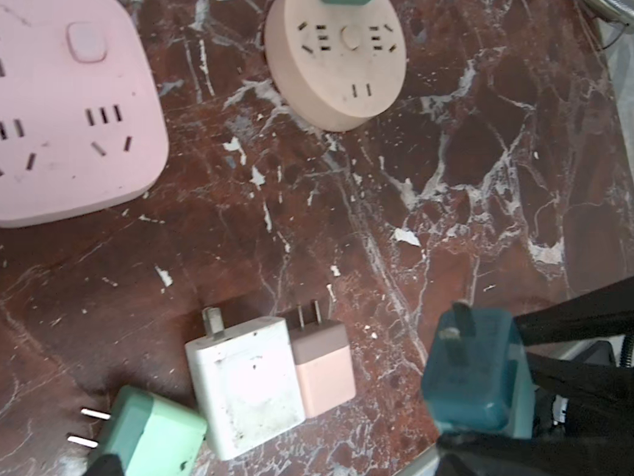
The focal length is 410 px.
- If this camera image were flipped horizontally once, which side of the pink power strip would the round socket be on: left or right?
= left
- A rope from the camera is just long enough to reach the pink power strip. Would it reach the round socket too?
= no
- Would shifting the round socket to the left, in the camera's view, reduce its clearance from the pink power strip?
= yes
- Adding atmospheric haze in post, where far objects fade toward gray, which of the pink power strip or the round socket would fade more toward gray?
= the round socket
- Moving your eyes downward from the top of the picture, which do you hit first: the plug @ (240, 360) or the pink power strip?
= the pink power strip
